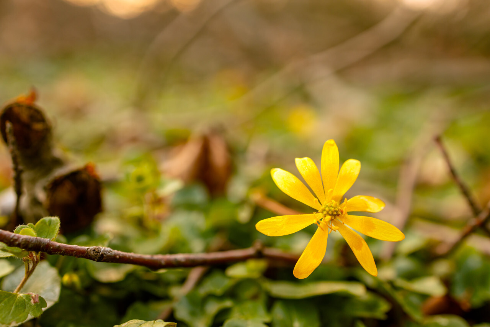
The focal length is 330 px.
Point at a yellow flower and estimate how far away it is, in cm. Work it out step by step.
Pixel: (329, 210)
Endpoints: (273, 169), (377, 270)
Apparent span = √((377 - 273)² + (270 - 169)²) = 145 px
Real span ≈ 3.6 cm
Depth = focal length × real span / apparent span = 330 × 3.6 / 145 = 8.2 cm
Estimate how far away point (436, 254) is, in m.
0.12
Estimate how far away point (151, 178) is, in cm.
11.3
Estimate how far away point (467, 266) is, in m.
0.11
